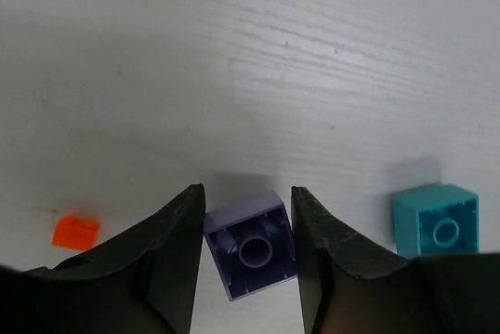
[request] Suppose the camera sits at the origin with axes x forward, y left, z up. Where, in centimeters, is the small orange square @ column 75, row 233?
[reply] 14.9, 7.6, -3.2
